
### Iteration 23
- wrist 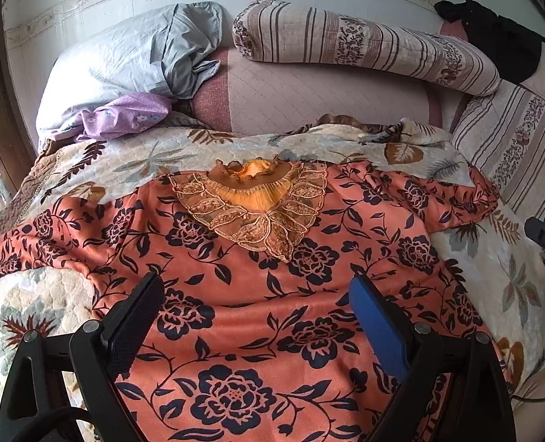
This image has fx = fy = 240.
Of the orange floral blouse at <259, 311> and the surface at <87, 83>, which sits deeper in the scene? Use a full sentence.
When the orange floral blouse at <259, 311> and the surface at <87, 83> are compared by camera distance, the farther is the surface at <87, 83>.
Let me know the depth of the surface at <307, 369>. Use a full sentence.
Along the camera's viewing axis, the surface at <307, 369> is 19.1 centimeters out.

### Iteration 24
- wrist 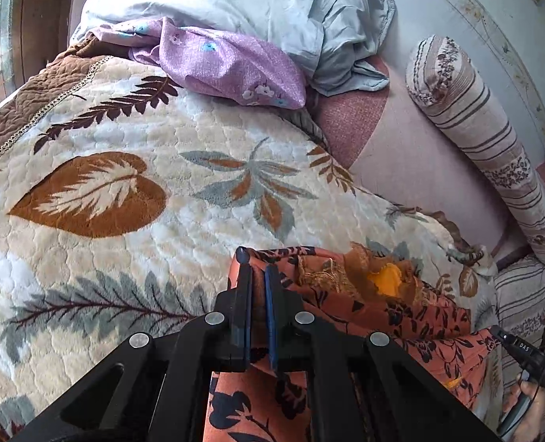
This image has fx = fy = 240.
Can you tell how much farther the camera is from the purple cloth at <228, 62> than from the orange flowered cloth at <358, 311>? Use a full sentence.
The purple cloth at <228, 62> is more remote from the camera than the orange flowered cloth at <358, 311> by 4.3 centimeters.

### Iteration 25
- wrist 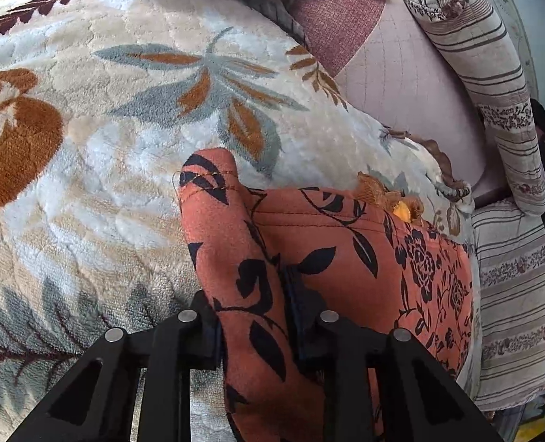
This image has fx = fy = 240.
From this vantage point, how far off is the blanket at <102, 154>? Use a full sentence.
Looking through the camera, the blanket at <102, 154> is about 9.7 centimeters away.
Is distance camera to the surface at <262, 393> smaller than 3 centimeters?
nope
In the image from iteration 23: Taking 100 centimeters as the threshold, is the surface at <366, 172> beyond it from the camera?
nope

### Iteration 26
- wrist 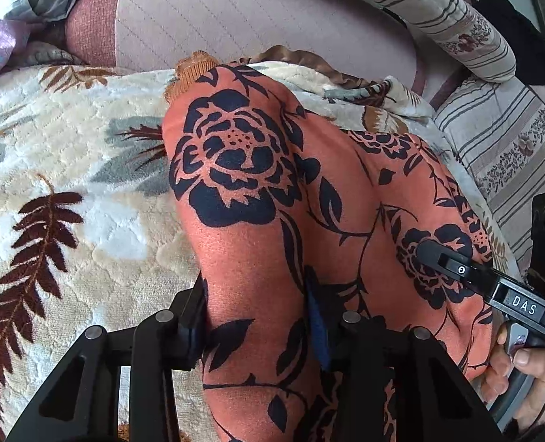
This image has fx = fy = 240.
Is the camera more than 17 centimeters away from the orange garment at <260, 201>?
nope
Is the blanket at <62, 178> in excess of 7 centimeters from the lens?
yep
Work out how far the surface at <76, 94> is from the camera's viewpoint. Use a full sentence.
From the lens, the surface at <76, 94> is about 18.4 centimeters away.
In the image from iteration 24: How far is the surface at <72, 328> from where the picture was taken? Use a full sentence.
The camera is separated from the surface at <72, 328> by 12.8 centimeters.

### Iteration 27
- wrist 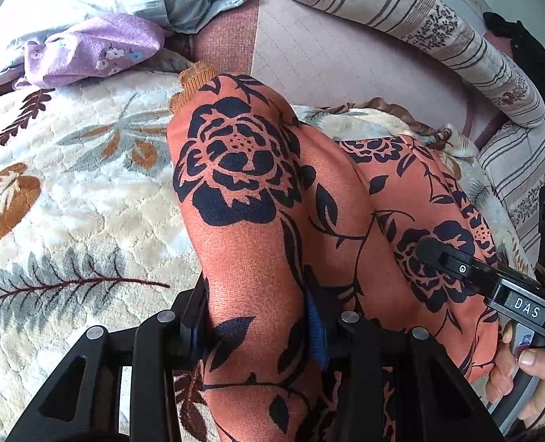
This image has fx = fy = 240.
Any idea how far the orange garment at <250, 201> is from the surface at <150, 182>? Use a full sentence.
As the crow flies, the orange garment at <250, 201> to the surface at <150, 182> is 15.3 centimeters.
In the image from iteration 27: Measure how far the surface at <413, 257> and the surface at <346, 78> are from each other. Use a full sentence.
The distance of the surface at <413, 257> from the surface at <346, 78> is about 37.4 centimeters.
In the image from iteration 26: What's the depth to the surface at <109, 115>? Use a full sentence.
The surface at <109, 115> lies at roughly 18.8 centimeters from the camera.
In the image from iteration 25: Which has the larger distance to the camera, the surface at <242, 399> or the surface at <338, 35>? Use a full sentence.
For the surface at <242, 399> versus the surface at <338, 35>, the deeper object is the surface at <338, 35>.
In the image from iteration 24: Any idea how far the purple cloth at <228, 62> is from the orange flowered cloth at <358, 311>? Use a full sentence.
A straight line from the purple cloth at <228, 62> to the orange flowered cloth at <358, 311> would be 32.3 centimeters long.
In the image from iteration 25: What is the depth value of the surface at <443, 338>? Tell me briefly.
The surface at <443, 338> is at a depth of 22.5 centimeters.
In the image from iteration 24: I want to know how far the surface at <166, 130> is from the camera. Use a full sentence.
The camera is separated from the surface at <166, 130> by 27.1 centimeters.
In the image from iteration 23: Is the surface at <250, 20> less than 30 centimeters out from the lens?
nope
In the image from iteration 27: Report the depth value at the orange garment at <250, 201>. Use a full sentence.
The camera is separated from the orange garment at <250, 201> by 10.2 centimeters.
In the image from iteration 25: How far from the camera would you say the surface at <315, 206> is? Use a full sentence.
The surface at <315, 206> has a depth from the camera of 13.2 centimeters.
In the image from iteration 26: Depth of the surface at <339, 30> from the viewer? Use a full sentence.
The distance between the lens and the surface at <339, 30> is 32.1 centimeters.
